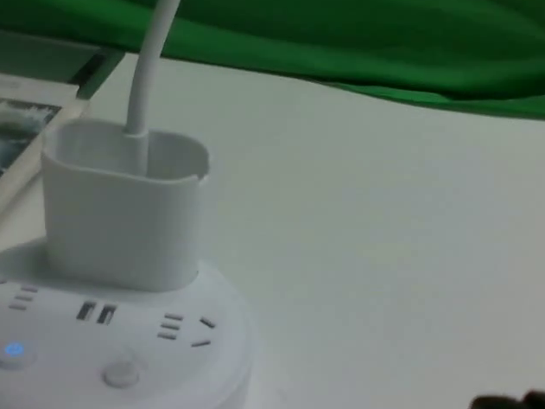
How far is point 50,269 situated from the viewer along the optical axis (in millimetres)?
342

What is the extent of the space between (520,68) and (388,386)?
1.113 ft

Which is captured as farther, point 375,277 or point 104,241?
point 375,277

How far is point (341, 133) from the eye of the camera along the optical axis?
55.1 cm

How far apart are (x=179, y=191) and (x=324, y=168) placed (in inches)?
7.98

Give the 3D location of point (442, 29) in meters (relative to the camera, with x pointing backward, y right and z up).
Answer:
(-0.593, 0.124, 0.127)

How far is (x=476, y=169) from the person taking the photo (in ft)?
1.759

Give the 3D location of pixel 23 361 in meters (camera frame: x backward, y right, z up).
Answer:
(-0.286, -0.093, -0.059)

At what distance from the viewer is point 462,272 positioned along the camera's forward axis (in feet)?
1.419

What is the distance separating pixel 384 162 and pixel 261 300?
176mm

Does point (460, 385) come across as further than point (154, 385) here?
Yes

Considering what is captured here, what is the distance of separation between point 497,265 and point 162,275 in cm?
20.3

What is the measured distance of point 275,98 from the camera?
58.3 centimetres

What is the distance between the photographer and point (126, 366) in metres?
0.293

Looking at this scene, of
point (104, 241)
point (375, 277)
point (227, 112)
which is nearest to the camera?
point (104, 241)

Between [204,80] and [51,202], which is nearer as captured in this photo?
[51,202]

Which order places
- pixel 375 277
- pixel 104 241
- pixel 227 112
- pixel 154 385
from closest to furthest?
1. pixel 154 385
2. pixel 104 241
3. pixel 375 277
4. pixel 227 112

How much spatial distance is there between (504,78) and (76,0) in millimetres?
320

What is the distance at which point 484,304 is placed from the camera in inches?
16.20

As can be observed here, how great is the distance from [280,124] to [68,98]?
147mm

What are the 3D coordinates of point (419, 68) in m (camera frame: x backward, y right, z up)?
(-0.609, 0.110, 0.102)

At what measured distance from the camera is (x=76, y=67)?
1.730ft

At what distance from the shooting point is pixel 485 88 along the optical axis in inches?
24.09
